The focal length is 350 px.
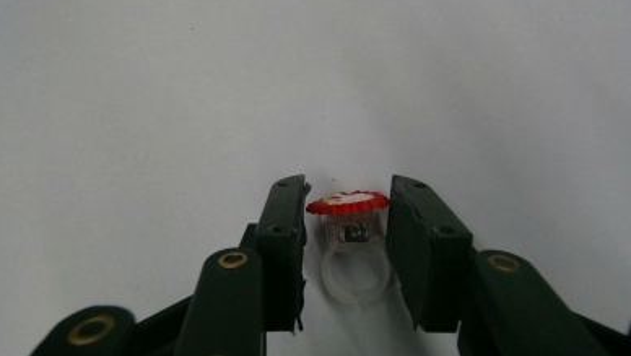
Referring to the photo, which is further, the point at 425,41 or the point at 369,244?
the point at 425,41

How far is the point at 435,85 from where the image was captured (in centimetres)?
12.2

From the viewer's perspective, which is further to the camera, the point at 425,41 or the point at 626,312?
the point at 425,41

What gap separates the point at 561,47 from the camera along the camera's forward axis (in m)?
0.120

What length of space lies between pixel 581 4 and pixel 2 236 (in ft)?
0.731

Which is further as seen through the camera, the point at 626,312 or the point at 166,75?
the point at 166,75

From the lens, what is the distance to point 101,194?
0.126 m

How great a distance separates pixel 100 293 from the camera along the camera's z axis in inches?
4.64

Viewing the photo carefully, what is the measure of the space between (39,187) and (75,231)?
24 millimetres

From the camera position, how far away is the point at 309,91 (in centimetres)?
12.7

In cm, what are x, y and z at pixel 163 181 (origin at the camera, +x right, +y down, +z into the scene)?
(-5.4, 0.1, 12.5)

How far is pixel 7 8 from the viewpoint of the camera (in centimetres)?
15.2

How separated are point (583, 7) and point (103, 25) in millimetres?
182

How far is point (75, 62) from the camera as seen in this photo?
0.141 meters

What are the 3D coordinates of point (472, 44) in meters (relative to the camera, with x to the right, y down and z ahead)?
(0.055, -0.047, 0.124)

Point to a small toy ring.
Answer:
[347, 202]

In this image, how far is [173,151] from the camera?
12.7cm

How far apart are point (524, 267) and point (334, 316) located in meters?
0.060
